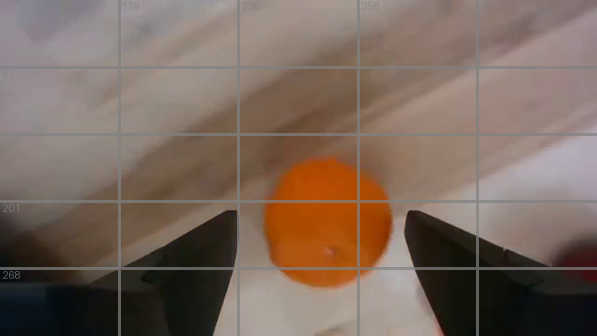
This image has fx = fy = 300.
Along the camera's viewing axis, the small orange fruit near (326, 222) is 0.090 m out.
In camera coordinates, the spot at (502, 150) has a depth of 0.117 m.
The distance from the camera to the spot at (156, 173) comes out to 0.109 m.
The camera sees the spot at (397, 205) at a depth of 0.123 m.
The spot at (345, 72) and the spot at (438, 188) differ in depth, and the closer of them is the spot at (345, 72).
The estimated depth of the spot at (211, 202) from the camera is 0.116 m.
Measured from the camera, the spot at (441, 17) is 0.096 m away.
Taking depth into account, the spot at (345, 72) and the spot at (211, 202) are 0.068 m apart.
